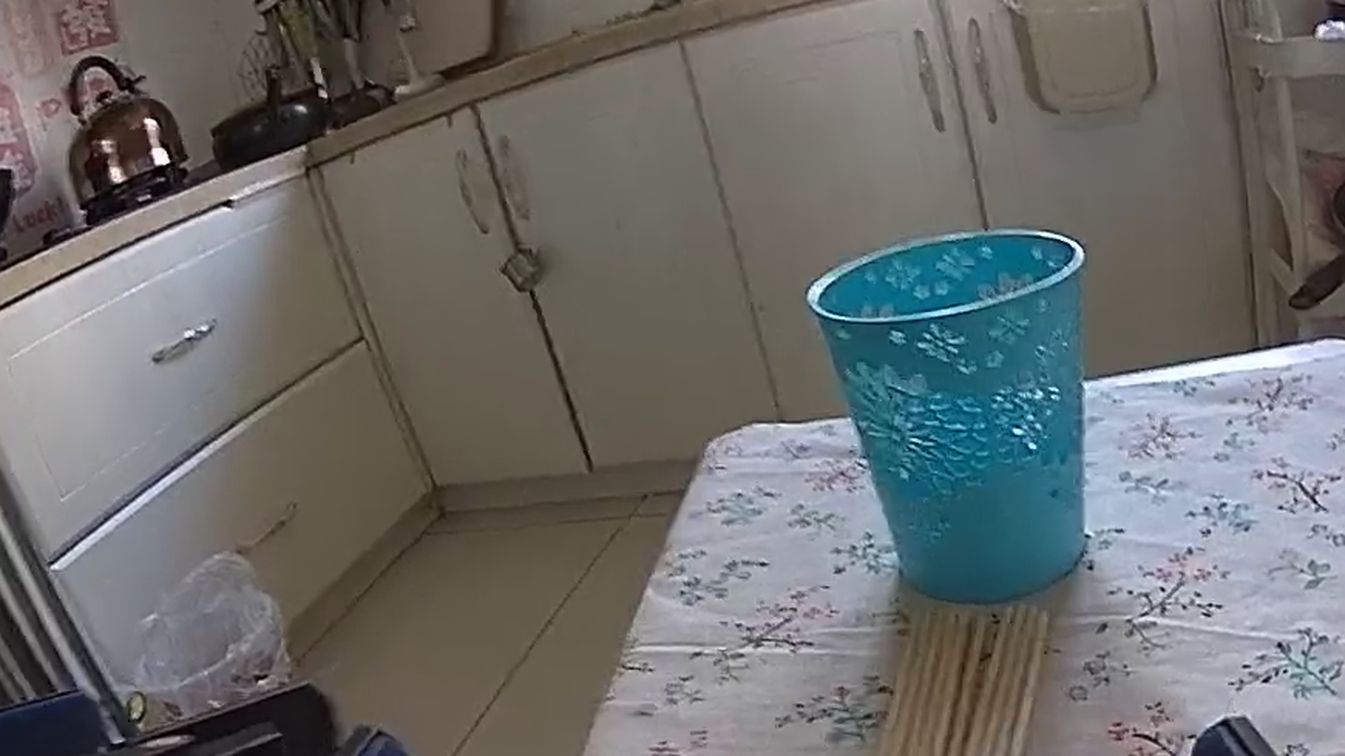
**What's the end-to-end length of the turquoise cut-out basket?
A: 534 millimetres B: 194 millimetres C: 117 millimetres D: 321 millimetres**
B

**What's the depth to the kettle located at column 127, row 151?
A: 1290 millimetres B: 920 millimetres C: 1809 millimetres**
A

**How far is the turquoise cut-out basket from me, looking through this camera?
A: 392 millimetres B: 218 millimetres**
A

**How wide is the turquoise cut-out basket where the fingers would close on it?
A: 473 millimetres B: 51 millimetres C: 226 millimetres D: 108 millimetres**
D

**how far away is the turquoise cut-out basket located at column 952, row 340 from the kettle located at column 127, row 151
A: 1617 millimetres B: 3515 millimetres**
A

